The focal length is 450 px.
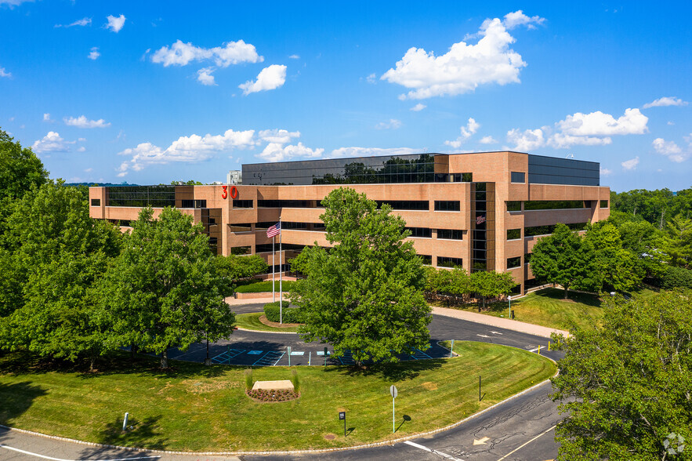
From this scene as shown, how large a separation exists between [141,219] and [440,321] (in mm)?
35443

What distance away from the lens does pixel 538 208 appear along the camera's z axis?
70375 mm

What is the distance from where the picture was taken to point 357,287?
3272 centimetres

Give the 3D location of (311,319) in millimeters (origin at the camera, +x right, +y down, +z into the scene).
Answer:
(-2555, 6591, 33625)

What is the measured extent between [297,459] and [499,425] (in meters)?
12.1

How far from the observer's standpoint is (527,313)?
5891cm

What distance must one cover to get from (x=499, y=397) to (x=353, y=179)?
53.2m

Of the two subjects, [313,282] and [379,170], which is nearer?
[313,282]

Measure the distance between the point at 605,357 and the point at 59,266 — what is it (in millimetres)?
33646

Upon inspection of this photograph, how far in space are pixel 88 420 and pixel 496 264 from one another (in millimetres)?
51690

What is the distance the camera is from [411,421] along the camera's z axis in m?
26.0

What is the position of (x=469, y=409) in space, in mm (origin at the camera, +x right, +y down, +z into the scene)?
(7613, 11080, 28078)

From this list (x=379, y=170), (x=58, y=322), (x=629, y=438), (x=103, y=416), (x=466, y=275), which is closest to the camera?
(x=629, y=438)

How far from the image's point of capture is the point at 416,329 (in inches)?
1297

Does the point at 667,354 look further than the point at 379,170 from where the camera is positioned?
No

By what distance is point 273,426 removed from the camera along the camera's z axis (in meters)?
24.8

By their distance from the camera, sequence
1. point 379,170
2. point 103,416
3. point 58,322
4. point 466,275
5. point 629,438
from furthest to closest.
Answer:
point 379,170 → point 466,275 → point 58,322 → point 103,416 → point 629,438

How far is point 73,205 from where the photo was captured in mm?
35281

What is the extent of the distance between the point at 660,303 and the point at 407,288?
1686 centimetres

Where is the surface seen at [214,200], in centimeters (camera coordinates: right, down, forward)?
(-2265, -519, 7806)

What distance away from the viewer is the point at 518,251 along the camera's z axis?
6538 cm

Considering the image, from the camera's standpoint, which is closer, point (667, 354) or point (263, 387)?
point (667, 354)

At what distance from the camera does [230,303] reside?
63.4m
